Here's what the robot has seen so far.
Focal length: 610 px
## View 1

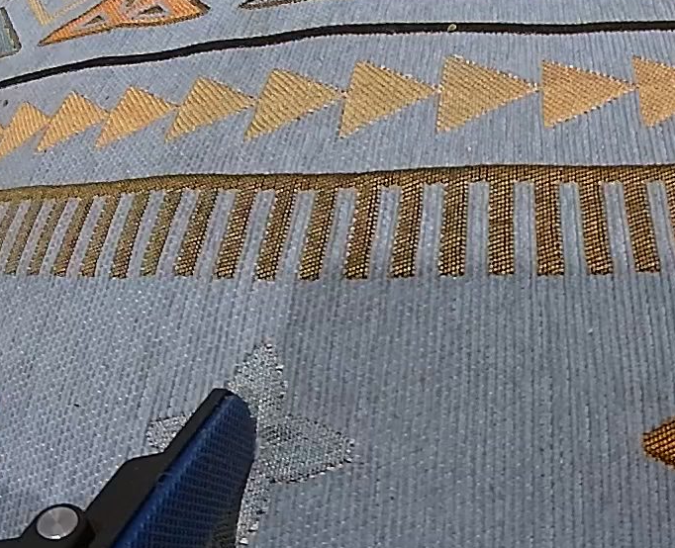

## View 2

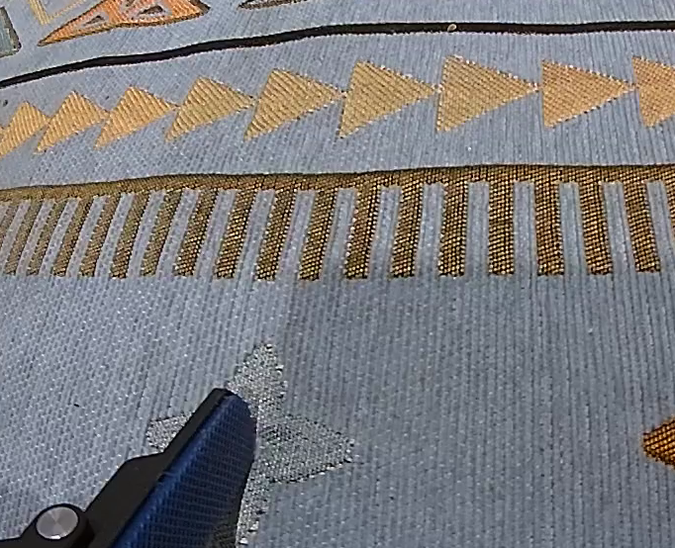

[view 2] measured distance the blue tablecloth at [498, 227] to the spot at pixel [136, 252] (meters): 0.092
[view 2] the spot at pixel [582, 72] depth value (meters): 0.154
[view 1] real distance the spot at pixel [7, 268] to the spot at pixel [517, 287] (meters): 0.144
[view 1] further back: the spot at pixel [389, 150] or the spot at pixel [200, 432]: spot at pixel [389, 150]
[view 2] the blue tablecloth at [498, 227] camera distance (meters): 0.133
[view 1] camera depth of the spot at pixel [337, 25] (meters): 0.186
